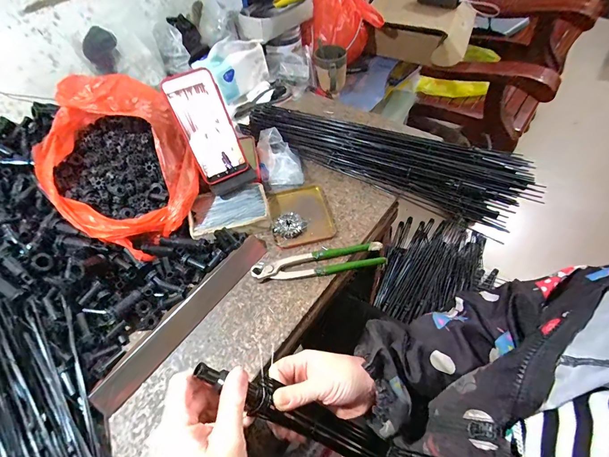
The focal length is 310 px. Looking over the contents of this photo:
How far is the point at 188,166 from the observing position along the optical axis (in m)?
0.49

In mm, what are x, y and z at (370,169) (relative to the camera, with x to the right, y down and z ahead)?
(123, -110, 577)

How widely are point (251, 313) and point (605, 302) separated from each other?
371 mm

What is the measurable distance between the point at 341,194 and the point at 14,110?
0.65 metres

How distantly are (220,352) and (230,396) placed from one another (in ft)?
0.57

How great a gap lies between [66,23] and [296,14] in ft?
1.64

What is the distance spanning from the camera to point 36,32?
57.3 centimetres

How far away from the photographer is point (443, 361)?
0.32m

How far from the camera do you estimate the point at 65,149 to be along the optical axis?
521 mm

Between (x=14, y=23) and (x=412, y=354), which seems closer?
(x=412, y=354)

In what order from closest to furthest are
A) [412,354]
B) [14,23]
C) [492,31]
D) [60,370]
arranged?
[412,354], [60,370], [14,23], [492,31]

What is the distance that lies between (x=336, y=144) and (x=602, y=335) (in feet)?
1.57

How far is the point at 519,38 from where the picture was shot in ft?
6.01

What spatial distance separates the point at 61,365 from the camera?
1.241ft

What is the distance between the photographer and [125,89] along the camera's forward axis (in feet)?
1.57

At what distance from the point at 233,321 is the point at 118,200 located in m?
0.26

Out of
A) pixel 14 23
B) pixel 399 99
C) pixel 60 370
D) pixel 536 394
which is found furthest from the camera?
pixel 399 99

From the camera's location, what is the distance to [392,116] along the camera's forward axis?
3.487ft

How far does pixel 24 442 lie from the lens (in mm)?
321

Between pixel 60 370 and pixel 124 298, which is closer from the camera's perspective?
pixel 60 370

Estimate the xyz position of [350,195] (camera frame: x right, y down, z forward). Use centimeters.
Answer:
(8.4, -6.1, 56.7)

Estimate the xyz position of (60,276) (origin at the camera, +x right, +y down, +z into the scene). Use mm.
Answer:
(-339, 67, 432)

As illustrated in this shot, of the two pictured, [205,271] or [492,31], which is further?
[492,31]
